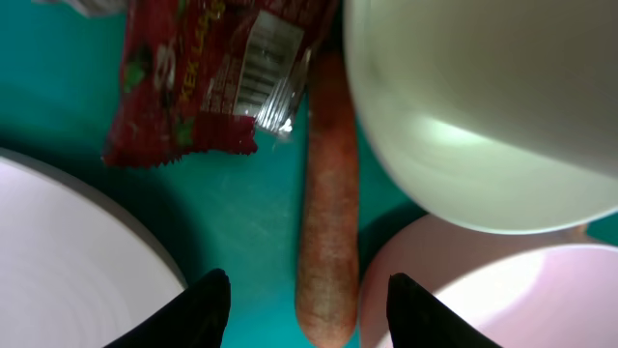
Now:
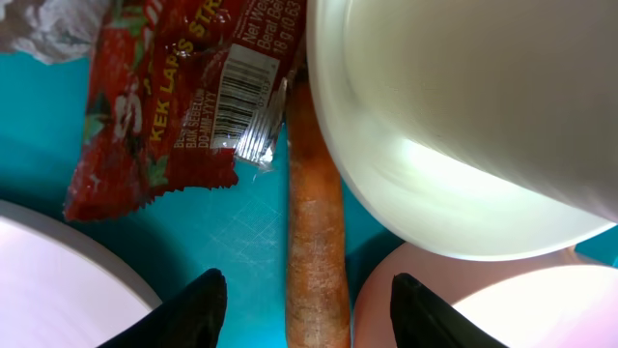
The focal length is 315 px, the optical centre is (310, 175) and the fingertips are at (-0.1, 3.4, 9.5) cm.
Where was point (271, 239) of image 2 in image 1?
[286, 210]
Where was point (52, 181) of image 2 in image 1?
[74, 137]
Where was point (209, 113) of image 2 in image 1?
[233, 79]
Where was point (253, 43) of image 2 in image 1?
[279, 12]
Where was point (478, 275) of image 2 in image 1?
[492, 250]
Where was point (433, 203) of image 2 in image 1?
[453, 177]
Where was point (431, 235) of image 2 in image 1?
[451, 207]
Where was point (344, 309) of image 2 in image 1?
[353, 281]
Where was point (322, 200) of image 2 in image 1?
[339, 171]
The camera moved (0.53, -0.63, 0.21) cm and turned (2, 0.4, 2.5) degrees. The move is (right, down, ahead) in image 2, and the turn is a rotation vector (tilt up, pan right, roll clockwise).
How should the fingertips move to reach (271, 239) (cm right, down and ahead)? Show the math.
In image 1: (286, 210)
Lens distortion: small
With the camera's turn undone = (286, 210) rotated by (-2, -0.4, -2.5) degrees = (285, 222)
Disparity in y = 222 − 239 = -17 px
Pixels from centre = 222 − 175 = 47 px
Depth = (focal length × move down − pixels from centre × move ahead) / disparity = (315 × (-0.63) − 47 × 0.21) / (-17) = (-198.45 − 9.87) / (-17) = -208.32 / (-17) = 12.3 cm
Right of the camera = (x − centre x) × depth / focal length = (271 − 310) × 12.3 / 315 = -1.5 cm
Down from the camera = (y − centre y) × depth / focal length = (239 − 175) × 12.3 / 315 = 2.5 cm
Offset = (right, down, depth) − fingertips = (-1.5, 2.5, 12.3) − (-0.1, 3.4, 9.5) = (-1.4, -0.9, 2.8) cm
Between the fingers? no
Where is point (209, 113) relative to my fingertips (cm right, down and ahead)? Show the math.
In image 1: (233, 79)
Lens distortion: small
With the camera's turn undone = (233, 79) rotated by (-2, -0.4, -2.5) degrees = (228, 94)
Disparity in x = 228 − 209 = 19 px
Pixels from centre = 228 − 310 = -82 px
Depth = (focal length × move right − pixels from centre × move ahead) / disparity = (315 × 0.53 − (-82) × 0.21) / 19 = (166.95 − (-17.22)) / 19 = 184.17 / 19 = 9.7 cm
Right of the camera = (x − centre x) × depth / focal length = (209 − 310) × 9.7 / 315 = -3.1 cm
Down from the camera = (y − centre y) × depth / focal length = (113 − 175) × 9.7 / 315 = -1.9 cm
Offset = (right, down, depth) − fingertips = (-3.1, -1.9, 9.7) − (-0.1, 3.4, 9.5) = (-3.0, -5.3, 0.2) cm
Between the fingers? no
